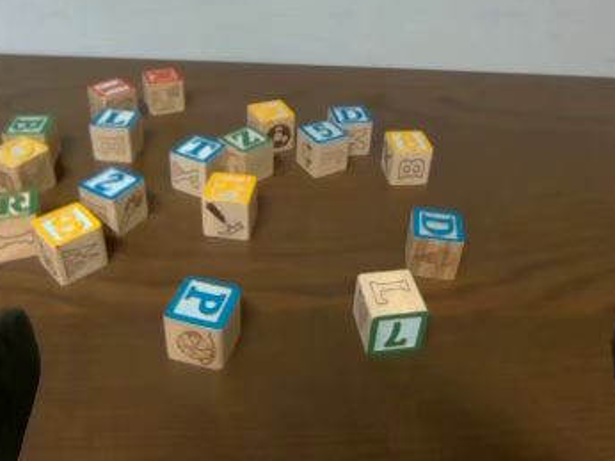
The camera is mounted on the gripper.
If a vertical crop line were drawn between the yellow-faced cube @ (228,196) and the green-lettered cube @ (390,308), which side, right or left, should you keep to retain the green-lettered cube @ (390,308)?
right

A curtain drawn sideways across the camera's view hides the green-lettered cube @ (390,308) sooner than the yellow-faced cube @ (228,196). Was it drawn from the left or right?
right

